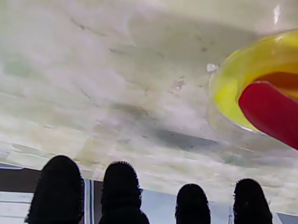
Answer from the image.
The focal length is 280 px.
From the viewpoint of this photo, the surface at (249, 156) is 19.9 cm away.
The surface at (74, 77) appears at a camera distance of 15.0 cm.
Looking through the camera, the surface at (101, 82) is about 14.9 cm away.
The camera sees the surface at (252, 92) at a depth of 11.5 cm.
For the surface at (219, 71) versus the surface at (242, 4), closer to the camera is the surface at (242, 4).
